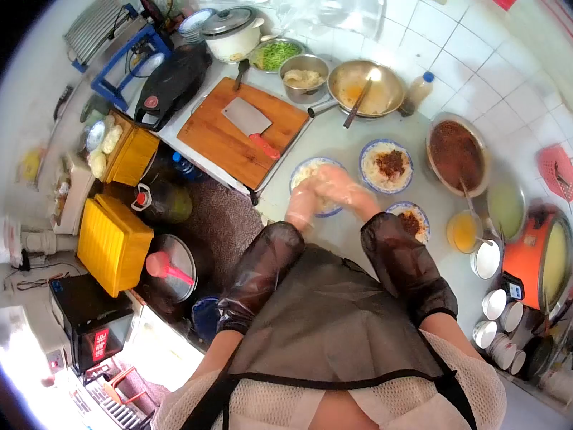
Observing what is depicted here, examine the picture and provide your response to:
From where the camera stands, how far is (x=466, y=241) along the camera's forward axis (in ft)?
1.768

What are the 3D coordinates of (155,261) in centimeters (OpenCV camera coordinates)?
(-77.1, 25.9, 110.2)

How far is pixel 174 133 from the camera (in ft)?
2.298

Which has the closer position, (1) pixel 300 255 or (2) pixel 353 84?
(1) pixel 300 255

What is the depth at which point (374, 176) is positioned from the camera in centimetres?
58.1

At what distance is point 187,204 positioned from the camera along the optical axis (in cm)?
139.4

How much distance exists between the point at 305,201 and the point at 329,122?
1.244 ft

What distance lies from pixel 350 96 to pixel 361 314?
0.644 meters

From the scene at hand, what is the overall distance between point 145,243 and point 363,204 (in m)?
1.052

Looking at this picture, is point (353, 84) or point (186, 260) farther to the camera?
point (186, 260)

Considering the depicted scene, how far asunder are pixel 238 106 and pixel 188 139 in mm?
827

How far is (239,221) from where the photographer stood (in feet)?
4.647

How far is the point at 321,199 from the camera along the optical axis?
470mm

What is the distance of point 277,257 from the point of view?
1.326 ft

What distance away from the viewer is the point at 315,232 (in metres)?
0.624

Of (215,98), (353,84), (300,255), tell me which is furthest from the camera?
(215,98)

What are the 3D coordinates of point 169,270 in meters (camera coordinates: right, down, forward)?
(-0.680, 0.312, 1.113)

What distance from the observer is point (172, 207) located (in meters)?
1.269

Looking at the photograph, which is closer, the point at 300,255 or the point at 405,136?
the point at 300,255

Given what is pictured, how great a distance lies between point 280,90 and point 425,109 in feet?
1.684

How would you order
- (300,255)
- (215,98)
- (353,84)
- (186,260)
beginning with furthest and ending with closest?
(186,260)
(215,98)
(353,84)
(300,255)

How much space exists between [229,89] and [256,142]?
26.1 centimetres

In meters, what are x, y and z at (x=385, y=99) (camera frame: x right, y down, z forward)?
(0.305, -0.372, 0.576)
